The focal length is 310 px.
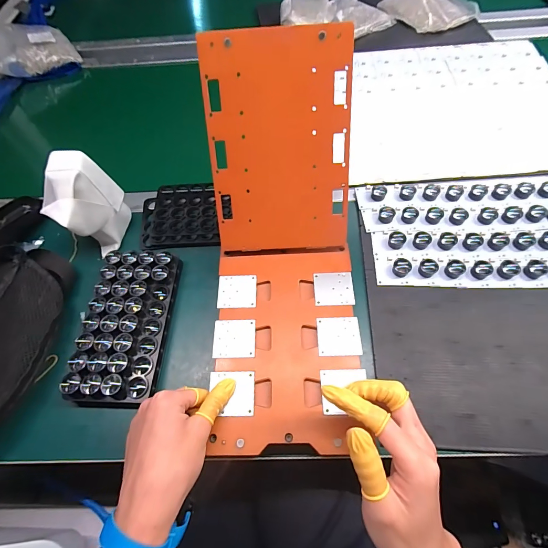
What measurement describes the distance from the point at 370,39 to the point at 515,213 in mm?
520

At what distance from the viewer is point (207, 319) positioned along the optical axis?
1.355 ft

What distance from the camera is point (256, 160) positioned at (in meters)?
0.366

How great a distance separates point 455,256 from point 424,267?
0.053 metres

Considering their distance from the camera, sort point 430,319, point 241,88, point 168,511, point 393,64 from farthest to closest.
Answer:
point 393,64 > point 430,319 > point 241,88 > point 168,511

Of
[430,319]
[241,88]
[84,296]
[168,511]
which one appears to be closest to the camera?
[168,511]

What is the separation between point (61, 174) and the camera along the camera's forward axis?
385 mm

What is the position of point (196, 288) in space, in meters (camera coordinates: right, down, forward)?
(-0.108, 0.020, 0.436)

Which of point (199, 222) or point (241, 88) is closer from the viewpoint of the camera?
point (241, 88)

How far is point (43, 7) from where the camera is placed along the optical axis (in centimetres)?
86.6

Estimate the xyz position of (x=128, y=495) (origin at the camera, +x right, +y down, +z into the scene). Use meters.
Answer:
(-0.115, 0.176, 0.249)

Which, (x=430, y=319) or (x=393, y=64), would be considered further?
(x=393, y=64)

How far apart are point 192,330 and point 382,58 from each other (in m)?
0.667

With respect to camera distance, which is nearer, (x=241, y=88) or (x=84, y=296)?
(x=241, y=88)

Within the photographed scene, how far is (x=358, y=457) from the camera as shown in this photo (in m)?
0.222

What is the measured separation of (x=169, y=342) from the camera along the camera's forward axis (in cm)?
40.5

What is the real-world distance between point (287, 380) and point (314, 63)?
0.334 m

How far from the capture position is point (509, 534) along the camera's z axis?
689mm

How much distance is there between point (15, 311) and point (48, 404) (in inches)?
4.88

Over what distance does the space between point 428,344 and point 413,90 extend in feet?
1.630

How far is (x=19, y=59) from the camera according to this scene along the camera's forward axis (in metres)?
0.684

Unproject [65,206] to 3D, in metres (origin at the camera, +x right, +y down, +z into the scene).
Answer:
(-0.257, -0.084, 0.386)

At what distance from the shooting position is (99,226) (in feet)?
1.434
